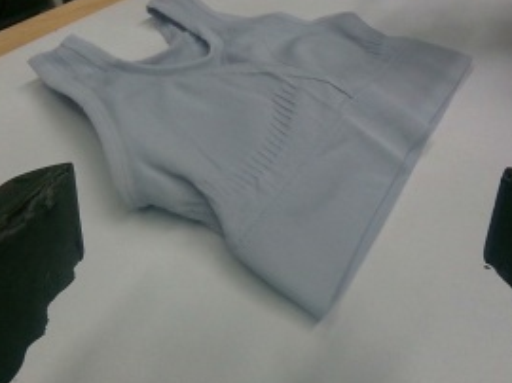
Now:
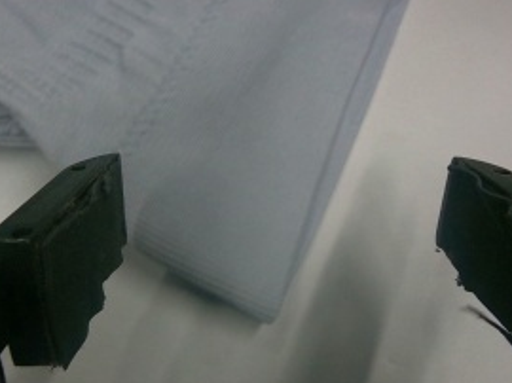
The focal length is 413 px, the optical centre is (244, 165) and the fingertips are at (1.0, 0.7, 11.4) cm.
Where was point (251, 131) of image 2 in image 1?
[317, 226]
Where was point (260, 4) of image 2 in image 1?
[326, 166]
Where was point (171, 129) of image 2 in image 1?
[278, 218]
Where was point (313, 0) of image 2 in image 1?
[354, 167]
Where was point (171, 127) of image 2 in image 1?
[278, 217]
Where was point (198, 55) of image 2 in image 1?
[293, 186]
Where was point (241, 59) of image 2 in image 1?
[315, 191]
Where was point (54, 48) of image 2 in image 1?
[226, 175]
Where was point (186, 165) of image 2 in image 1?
[284, 236]
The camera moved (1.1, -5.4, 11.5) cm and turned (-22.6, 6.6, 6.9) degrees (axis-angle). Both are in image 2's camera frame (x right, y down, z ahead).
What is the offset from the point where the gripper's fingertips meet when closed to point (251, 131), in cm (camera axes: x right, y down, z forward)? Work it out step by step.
In image 1: (317, 226)
Lens distortion: small
With the camera's turn undone = (317, 226) rotated by (22.6, -6.6, -6.9) degrees = (266, 54)
Shift in y = 54 - 131 = -77 px
Pixels from centre = 54 - 165 = -111 px
Depth = (focal length × move down - pixels from centre × move ahead) / shift = (413 × (-5.4) - (-111) × 11.5) / (-77) = (-2230.2 - (-1276.5)) / (-77) = -953.7 / (-77) = 12.4 cm
Right of the camera = (x - centre x) × depth / focal length = (251 - 244) × 12.4 / 413 = 0.2 cm
Down from the camera = (y - centre y) × depth / focal length = (131 - 165) × 12.4 / 413 = -1.0 cm
From the fingertips = (right, down, depth) - fingertips = (0.2, -1.0, 12.4) - (1.0, 0.7, 11.4) = (-0.8, -1.7, 1.0) cm
Between the fingers? maybe
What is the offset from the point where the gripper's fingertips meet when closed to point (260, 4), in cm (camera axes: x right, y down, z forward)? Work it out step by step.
In image 1: (326, 166)
Lens distortion: small, but the point shifts too little to triangulate reliably
Estimated depth ≈ 13.9 cm
Right of the camera = (x - centre x) × depth / focal length = (260 - 244) × 13.9 / 413 = 0.5 cm
Down from the camera = (y - centre y) × depth / focal length = (4 - 165) × 13.9 / 413 = -5.4 cm
From the fingertips = (right, down, depth) - fingertips = (0.5, -5.4, 13.9) - (1.0, 0.7, 11.4) = (-0.5, -6.1, 2.5) cm
Between the fingers? no
